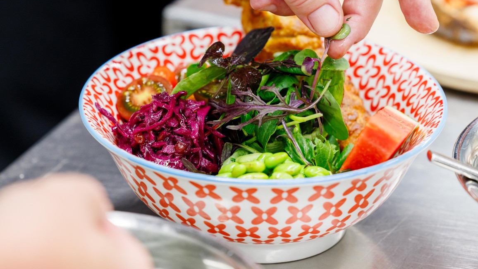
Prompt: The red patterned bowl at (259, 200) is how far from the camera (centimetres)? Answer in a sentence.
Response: Its depth is about 33.8 centimetres.

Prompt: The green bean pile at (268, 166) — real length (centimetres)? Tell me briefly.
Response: 5.8 centimetres or so.

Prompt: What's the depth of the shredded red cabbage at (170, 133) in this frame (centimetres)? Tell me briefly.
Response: 40.9 centimetres or so.

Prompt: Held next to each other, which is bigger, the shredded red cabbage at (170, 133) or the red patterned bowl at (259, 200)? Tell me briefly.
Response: In real life, the red patterned bowl.

